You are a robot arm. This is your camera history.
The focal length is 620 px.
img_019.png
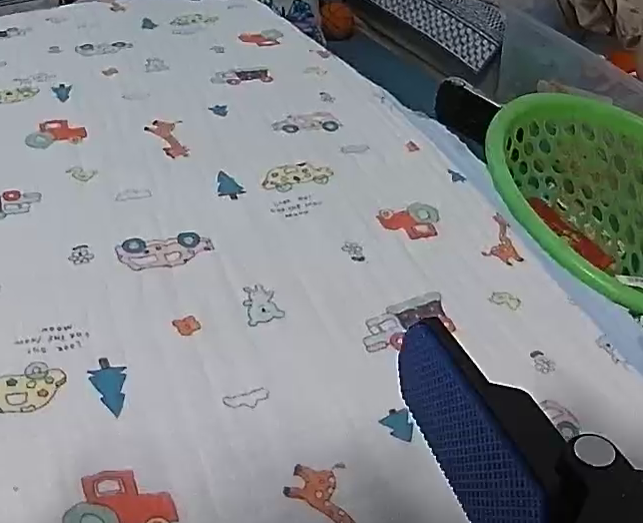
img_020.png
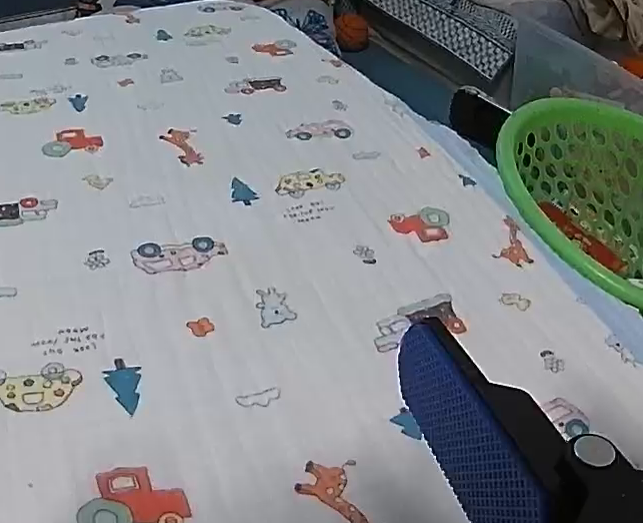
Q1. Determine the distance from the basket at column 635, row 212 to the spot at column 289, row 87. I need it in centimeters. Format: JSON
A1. {"result_cm": 37.7}

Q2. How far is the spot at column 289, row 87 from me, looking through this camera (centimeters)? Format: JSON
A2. {"result_cm": 52.3}

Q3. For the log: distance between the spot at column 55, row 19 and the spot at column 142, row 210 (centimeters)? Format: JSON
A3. {"result_cm": 105.2}

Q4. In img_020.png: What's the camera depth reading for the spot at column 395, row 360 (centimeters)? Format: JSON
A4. {"result_cm": 31.0}

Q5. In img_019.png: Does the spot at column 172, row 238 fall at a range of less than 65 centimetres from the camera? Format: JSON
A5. {"result": true}

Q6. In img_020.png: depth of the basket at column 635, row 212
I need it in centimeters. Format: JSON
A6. {"result_cm": 57.8}

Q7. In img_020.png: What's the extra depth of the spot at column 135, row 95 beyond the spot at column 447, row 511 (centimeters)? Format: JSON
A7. {"result_cm": 23.3}

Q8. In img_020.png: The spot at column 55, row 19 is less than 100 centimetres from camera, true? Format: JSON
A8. {"result": false}

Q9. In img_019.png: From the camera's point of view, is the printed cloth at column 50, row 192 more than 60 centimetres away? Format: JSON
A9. {"result": false}

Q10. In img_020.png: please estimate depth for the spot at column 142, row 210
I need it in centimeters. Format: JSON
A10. {"result_cm": 36.9}

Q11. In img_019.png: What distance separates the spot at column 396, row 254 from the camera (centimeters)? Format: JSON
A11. {"result_cm": 36.4}

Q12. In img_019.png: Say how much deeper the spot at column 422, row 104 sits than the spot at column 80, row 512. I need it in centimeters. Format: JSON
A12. {"result_cm": 94.5}

